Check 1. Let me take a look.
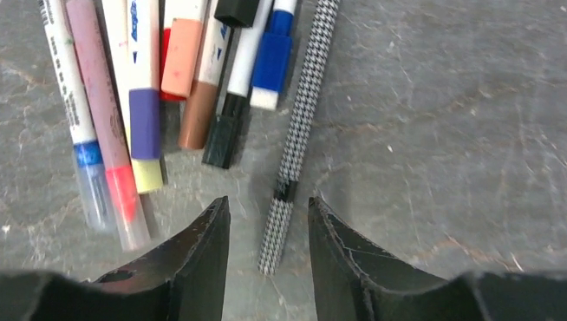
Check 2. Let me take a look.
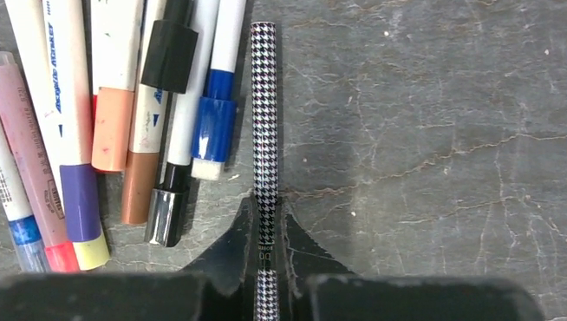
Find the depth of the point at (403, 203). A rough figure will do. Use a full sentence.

Judging by eye, the point at (403, 203) is 15 centimeters from the camera.

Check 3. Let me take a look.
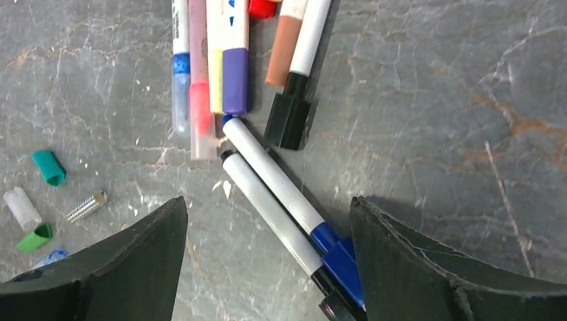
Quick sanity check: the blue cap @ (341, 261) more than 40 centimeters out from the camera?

No.

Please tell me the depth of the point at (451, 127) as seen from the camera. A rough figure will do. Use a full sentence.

Judging by eye, the point at (451, 127) is 14 centimeters from the camera.

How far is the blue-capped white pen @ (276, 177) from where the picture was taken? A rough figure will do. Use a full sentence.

The picture puts the blue-capped white pen @ (276, 177) at a depth of 17 centimeters.

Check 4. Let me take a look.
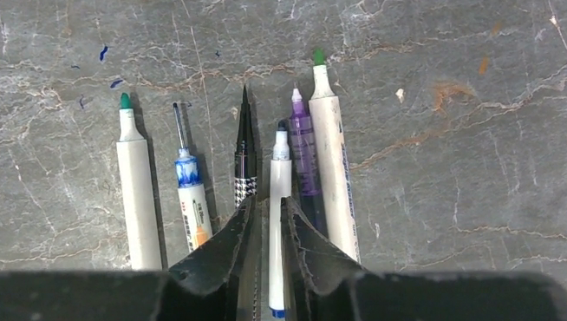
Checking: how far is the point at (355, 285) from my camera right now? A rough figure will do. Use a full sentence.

In this image, the depth of the point at (355, 285) is roughly 4 centimeters.

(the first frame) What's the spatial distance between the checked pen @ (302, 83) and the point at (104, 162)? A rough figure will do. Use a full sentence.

The point at (104, 162) lies at a distance from the checked pen @ (302, 83) of about 10 centimeters.

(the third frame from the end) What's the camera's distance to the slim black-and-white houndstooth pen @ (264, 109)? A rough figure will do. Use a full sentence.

The slim black-and-white houndstooth pen @ (264, 109) has a depth from the camera of 14 centimeters.

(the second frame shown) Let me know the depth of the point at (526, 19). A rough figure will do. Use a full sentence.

The camera sees the point at (526, 19) at a depth of 14 centimeters.

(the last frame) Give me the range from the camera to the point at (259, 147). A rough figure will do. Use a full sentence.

The point at (259, 147) is at a depth of 16 centimeters.

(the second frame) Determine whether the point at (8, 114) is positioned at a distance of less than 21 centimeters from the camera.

Yes.

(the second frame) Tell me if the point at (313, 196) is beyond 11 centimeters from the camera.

Yes.

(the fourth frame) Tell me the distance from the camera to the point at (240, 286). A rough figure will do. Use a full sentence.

In camera coordinates, the point at (240, 286) has a depth of 8 centimeters.

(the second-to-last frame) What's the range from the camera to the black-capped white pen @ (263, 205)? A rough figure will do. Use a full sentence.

The black-capped white pen @ (263, 205) lies at roughly 17 centimeters from the camera.

